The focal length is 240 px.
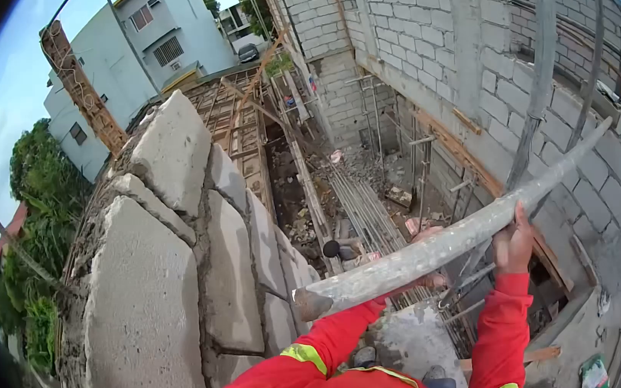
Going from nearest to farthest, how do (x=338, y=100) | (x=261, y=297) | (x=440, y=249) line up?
1. (x=440, y=249)
2. (x=261, y=297)
3. (x=338, y=100)

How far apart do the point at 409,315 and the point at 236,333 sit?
3.590 feet

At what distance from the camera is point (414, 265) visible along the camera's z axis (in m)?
0.273

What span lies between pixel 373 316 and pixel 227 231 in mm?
392

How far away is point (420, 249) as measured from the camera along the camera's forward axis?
0.927ft

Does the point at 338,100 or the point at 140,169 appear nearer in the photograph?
the point at 140,169

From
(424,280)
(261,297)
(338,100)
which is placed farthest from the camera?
(338,100)

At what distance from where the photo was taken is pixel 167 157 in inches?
16.09

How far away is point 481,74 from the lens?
1.446 metres

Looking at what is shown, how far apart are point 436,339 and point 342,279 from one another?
1.202 metres

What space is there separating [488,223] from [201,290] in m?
0.491

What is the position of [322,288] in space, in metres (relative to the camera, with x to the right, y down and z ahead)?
(0.014, 0.118, 0.277)

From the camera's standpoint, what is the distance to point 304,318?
10.43 inches

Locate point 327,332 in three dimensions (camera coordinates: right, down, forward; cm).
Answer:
(2.5, 21.8, 32.2)

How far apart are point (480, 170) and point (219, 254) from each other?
2.633 m

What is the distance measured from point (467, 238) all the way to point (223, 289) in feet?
1.472

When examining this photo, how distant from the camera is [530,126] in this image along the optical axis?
0.347 meters

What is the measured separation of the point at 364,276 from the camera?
27.4 centimetres

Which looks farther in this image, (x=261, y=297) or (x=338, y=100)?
(x=338, y=100)

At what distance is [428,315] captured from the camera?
1087 mm

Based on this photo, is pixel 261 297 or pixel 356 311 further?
pixel 261 297

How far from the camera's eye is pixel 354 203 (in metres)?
5.747

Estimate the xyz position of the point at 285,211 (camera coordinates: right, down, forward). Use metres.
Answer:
(-0.698, 0.489, 6.538)
